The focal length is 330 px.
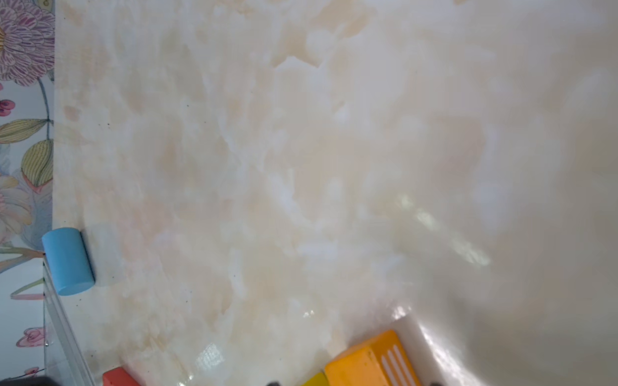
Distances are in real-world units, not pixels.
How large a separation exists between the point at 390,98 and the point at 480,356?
0.081 m

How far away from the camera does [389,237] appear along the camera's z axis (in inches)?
4.42

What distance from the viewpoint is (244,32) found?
0.163 m

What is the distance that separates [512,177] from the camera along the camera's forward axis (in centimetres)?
8.4

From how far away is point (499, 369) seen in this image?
0.087 meters

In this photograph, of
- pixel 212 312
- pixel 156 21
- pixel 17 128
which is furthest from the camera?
pixel 17 128

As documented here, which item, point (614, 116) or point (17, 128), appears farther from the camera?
point (17, 128)

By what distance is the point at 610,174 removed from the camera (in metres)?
0.068

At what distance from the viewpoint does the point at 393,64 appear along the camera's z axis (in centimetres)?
10.9

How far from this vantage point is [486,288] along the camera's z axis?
89 mm

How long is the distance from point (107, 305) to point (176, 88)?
0.227m

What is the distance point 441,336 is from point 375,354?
22 mm

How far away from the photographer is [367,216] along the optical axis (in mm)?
119

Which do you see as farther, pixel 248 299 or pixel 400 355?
pixel 248 299

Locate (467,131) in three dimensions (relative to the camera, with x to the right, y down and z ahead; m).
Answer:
(0.046, -0.017, 0.092)

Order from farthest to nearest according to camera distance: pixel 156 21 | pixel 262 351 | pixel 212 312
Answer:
pixel 156 21 → pixel 212 312 → pixel 262 351

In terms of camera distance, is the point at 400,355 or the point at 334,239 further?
the point at 334,239

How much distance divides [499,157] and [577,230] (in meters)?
0.026

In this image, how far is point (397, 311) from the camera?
111mm

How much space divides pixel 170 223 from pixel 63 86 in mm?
238

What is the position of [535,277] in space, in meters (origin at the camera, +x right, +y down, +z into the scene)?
(0.061, 0.021, 0.080)

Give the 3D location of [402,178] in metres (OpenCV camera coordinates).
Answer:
(0.032, -0.004, 0.108)

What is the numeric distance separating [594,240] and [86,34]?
14.52 inches
